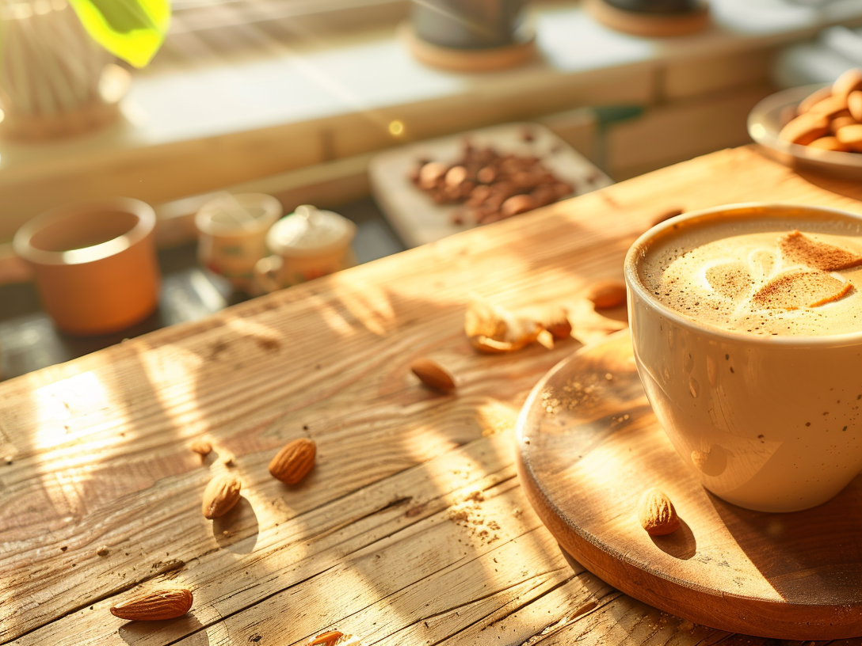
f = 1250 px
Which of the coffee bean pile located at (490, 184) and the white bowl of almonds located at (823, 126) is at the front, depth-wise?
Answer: the white bowl of almonds
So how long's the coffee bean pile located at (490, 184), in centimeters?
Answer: 10.3cm
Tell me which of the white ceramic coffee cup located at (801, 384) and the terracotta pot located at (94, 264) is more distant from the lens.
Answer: the terracotta pot
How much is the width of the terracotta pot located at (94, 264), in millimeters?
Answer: 86mm
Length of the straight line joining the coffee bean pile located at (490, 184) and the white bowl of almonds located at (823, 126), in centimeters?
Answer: 26.6cm
